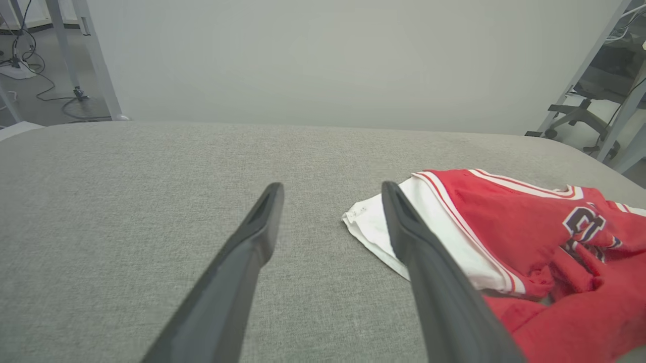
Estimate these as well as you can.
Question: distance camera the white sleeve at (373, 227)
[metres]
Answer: 0.219 metres

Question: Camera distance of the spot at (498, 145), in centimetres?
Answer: 43.3 centimetres

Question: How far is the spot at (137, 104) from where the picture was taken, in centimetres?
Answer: 53.3 centimetres

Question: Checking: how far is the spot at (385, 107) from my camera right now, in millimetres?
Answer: 597 millimetres

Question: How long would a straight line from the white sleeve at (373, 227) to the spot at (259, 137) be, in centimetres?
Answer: 20.1 centimetres

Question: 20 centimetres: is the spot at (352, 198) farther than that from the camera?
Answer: Yes

